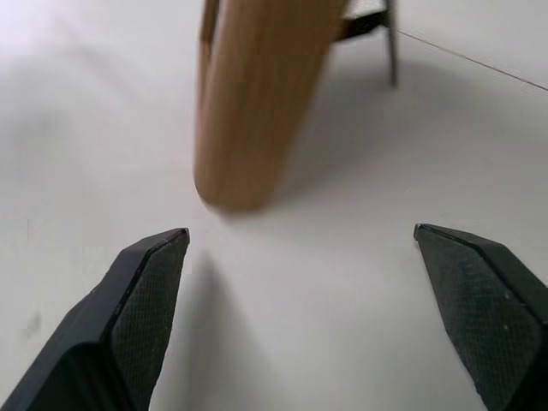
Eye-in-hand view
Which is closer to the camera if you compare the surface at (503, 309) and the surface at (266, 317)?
the surface at (503, 309)
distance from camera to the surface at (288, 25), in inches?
approximately 3.2 in
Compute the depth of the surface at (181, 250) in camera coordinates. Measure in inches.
approximately 3.6 in
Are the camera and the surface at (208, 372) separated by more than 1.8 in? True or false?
true
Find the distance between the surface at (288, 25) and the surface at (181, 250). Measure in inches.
approximately 2.5 in
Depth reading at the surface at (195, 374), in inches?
approximately 3.6 in
